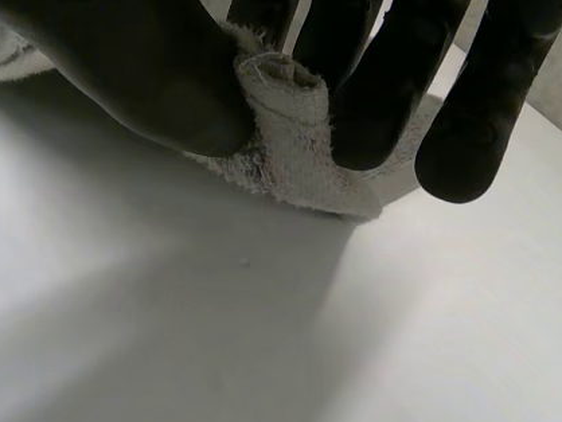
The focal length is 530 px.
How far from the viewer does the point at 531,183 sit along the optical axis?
0.476 m

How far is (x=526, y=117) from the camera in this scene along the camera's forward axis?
0.603 m

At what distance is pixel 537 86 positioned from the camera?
63.1 cm

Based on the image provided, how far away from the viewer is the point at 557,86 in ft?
2.035
